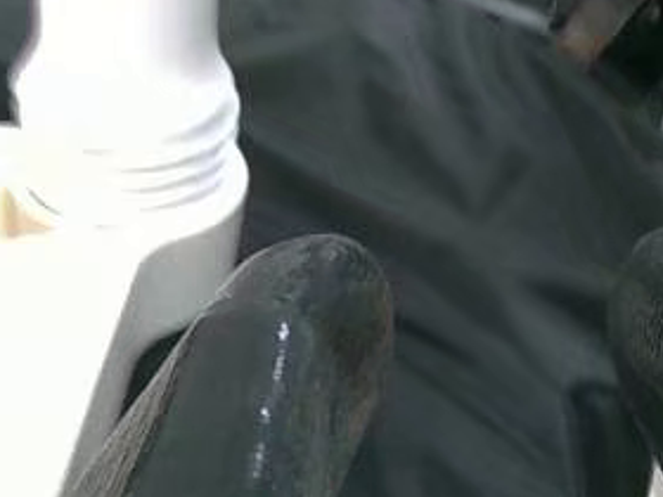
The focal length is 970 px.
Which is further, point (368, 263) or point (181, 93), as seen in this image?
point (181, 93)

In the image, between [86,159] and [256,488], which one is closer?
[256,488]

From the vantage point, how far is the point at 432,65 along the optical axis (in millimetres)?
382

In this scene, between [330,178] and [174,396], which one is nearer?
[174,396]

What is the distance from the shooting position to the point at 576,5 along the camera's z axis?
0.174 meters

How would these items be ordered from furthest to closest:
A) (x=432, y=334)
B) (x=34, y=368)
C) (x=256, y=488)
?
(x=432, y=334), (x=34, y=368), (x=256, y=488)

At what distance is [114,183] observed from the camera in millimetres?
222

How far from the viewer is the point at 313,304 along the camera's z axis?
0.082 m

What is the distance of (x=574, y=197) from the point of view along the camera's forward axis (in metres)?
0.328

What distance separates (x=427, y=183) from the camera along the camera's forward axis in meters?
0.320

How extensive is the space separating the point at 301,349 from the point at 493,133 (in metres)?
0.289

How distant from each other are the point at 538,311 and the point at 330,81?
5.08 inches

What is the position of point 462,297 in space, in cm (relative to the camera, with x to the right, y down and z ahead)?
(3.9, 1.4, 27.8)

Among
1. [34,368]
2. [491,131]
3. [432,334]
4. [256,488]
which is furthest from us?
[491,131]

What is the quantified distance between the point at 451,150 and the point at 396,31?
8.3 centimetres

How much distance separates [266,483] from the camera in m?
0.062

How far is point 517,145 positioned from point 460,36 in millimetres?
78

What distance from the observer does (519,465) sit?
238 mm

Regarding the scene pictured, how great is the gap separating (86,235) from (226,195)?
0.036 m

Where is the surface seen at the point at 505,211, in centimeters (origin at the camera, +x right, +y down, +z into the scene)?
(5.8, -1.3, 31.4)

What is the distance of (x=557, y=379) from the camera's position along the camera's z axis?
260mm

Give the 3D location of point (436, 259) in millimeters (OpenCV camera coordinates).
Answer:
(32, 3, 290)
